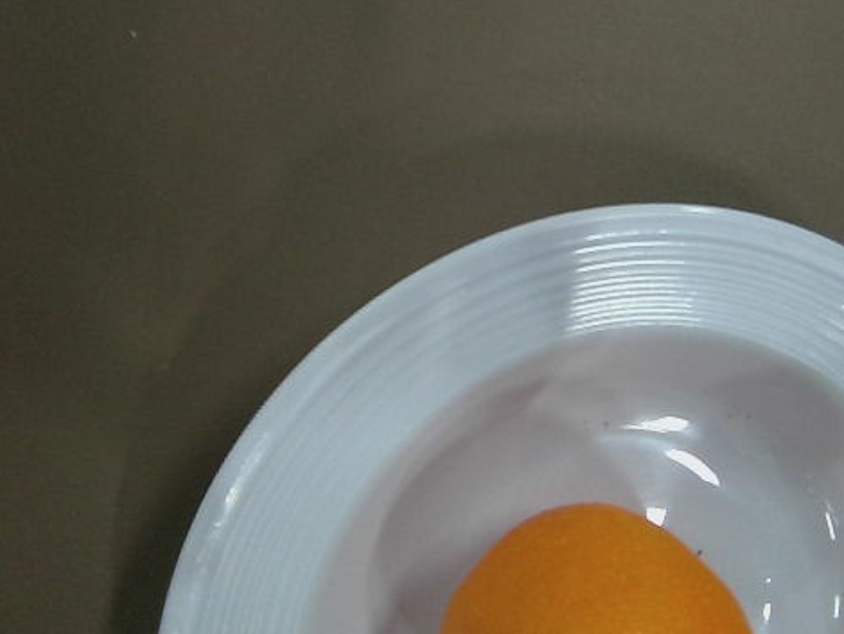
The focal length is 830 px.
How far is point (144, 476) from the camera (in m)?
0.205
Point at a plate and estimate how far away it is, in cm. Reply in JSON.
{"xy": [706, 370], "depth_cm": 20.6}
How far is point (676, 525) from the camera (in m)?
0.225
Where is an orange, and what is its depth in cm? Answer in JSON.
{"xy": [588, 591], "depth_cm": 15.0}
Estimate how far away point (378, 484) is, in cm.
18.7
